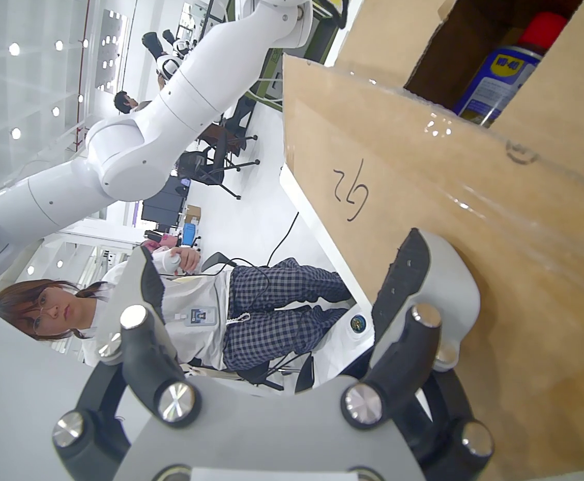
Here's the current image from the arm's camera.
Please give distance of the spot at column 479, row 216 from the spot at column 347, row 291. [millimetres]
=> ~959 millimetres
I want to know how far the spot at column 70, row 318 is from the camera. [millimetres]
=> ~719 millimetres
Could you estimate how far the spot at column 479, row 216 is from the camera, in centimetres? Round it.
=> ~8 centimetres
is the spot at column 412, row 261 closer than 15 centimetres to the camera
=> yep
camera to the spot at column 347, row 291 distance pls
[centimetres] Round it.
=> ~100 centimetres
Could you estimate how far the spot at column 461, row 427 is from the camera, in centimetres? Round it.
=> ~6 centimetres
